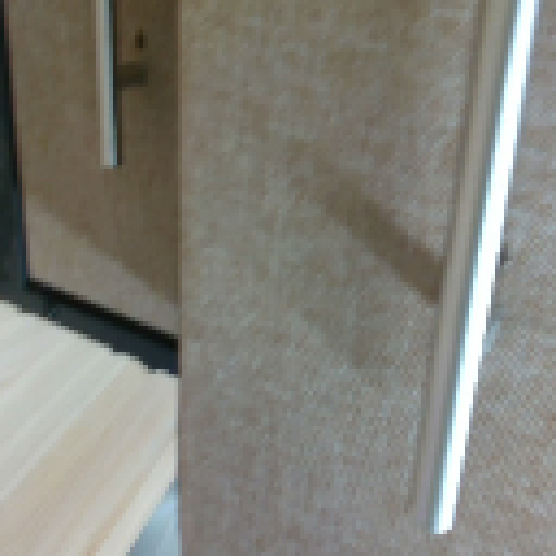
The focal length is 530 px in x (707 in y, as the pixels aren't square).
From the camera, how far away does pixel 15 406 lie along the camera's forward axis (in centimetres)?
45.0

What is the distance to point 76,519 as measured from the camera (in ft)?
1.83

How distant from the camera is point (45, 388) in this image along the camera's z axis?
481mm

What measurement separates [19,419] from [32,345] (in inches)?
1.87

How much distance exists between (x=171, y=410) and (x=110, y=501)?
13.2cm

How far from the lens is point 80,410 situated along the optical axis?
533mm

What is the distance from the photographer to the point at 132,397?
0.62m

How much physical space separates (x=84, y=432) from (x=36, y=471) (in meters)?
0.07

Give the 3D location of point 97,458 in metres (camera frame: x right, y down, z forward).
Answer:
(-0.193, 0.145, 0.575)

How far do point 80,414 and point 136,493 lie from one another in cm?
16.6

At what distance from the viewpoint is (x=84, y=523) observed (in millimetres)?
574

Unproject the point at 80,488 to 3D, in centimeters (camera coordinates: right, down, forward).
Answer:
(-20.3, 16.3, 55.5)

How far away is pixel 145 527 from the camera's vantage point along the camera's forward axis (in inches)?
27.74

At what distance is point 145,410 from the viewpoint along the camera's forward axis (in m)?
0.66
